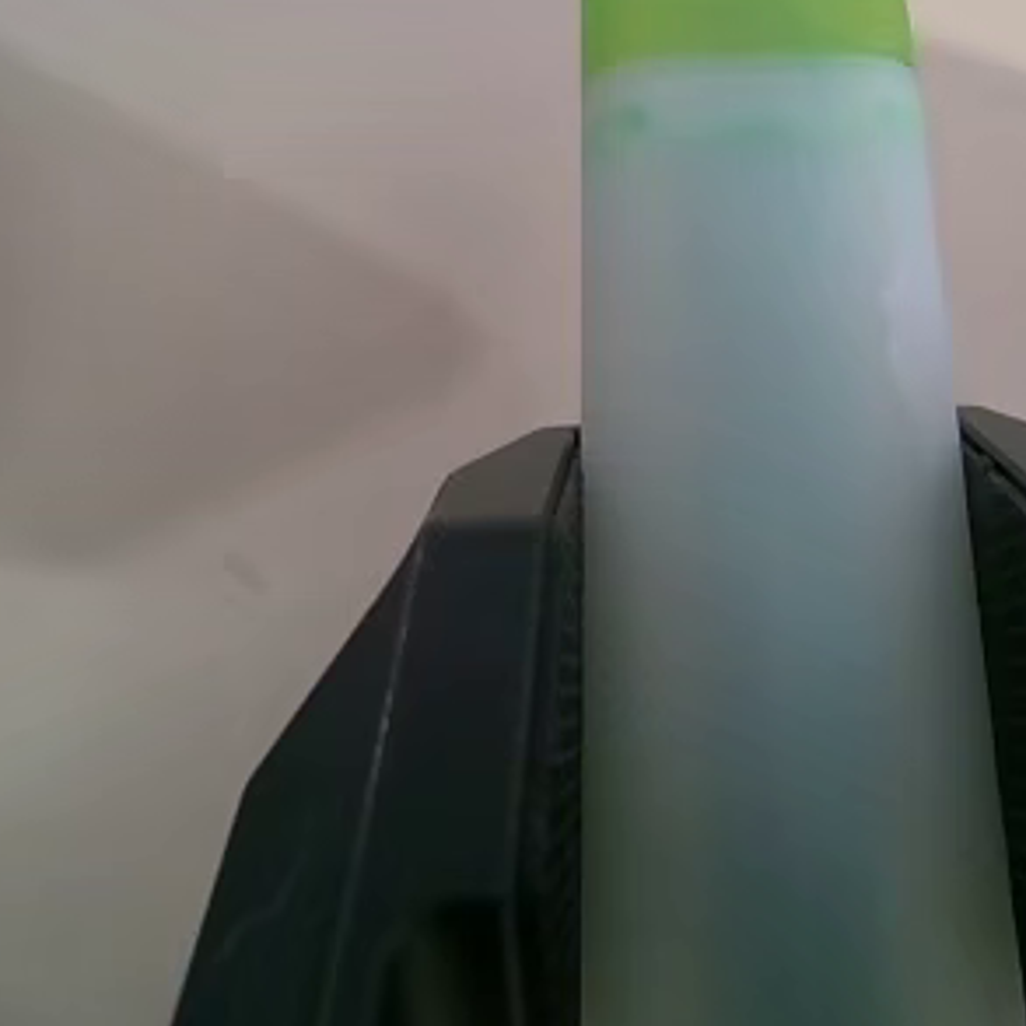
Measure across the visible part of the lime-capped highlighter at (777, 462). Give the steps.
Physical size ≈ 2.3 cm
Opposite edges: (586, 462), (957, 462)
Size in pixels = 957 − 586 = 371 px
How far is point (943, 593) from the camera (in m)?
0.083
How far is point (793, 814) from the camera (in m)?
0.077
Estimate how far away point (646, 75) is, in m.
0.097
